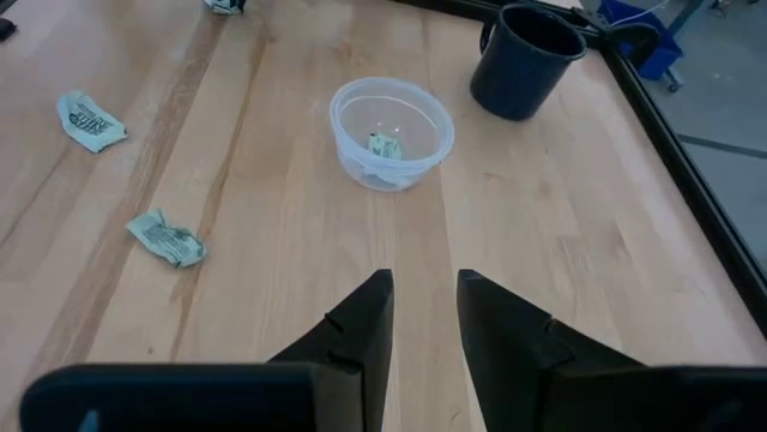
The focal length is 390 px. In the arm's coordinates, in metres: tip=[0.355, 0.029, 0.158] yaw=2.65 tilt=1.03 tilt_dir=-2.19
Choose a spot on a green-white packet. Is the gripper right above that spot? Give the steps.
Green-white packet: pixel (169, 240)
Spot straight below the gripper: (346, 408)
Gap right in the image ≈ -0.130 m
Gap up in the image ≈ 0.097 m
Image right, in the arm's axes = (cos(yaw), sin(yaw)) = (cos(2.65), sin(2.65)) = (-0.882, 0.472)
Image up, in the arm's axes = (-sin(yaw), cos(yaw)) = (-0.472, -0.882)
Move = gap right × image right + gap up × image up = -0.130 × (-0.882, 0.472) + 0.097 × (-0.472, -0.882) = (0.069, -0.147) m
Goal = tip + move = (0.355, 0.029) + (0.069, -0.147) = (0.424, -0.118) m
Length of the move = √(0.069² + (-0.147)²) = 0.162 m
Lined up (within 0.02 m)? 0.162 ≥ 0.02, so no
